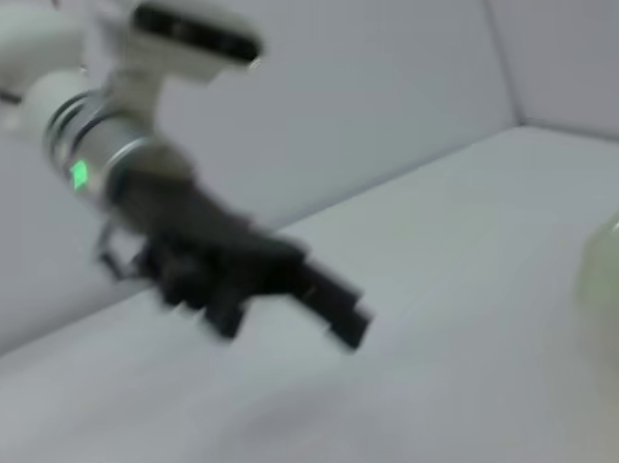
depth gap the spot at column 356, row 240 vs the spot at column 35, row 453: 19.1 centimeters
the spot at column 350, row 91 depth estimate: 101.1 centimeters
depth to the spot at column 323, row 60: 99.3 centimeters
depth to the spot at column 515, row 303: 68.1 centimeters
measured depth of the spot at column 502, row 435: 54.0 centimeters
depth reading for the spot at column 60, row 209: 95.3 centimeters
